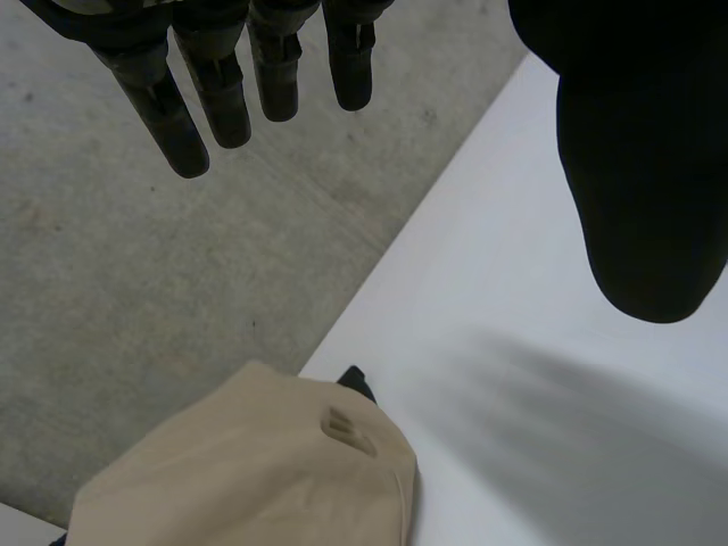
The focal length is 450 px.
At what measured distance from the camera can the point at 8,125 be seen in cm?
53.5

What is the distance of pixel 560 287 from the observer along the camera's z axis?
324 millimetres

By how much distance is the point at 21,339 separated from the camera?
55.9 centimetres

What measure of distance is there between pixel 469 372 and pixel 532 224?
0.496 feet

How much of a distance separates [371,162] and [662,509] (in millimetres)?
579

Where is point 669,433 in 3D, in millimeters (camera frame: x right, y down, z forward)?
(142, 73, 206)

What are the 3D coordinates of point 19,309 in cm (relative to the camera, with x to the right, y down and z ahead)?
(-43.4, 4.2, 55.6)

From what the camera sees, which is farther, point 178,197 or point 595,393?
point 178,197

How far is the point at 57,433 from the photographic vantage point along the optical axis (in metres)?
0.582

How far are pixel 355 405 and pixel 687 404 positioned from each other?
24.6 cm

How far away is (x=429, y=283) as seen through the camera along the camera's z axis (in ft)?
1.641

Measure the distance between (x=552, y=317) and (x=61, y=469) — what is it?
64.2 cm

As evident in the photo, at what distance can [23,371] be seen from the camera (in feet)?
1.848

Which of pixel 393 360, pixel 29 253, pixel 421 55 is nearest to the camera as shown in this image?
pixel 393 360

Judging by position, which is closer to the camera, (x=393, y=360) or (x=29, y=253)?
(x=393, y=360)

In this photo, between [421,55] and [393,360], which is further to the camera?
[421,55]

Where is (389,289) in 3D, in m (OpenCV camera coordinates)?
(0.032, 0.017, 0.589)

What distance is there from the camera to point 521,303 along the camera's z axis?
1.141 feet

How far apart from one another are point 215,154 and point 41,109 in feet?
0.680

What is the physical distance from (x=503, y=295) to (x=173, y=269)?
0.445m

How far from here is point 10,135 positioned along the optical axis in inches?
21.11

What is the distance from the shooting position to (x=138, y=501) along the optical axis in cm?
27.8

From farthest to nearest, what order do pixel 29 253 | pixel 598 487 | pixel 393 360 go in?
pixel 29 253, pixel 393 360, pixel 598 487
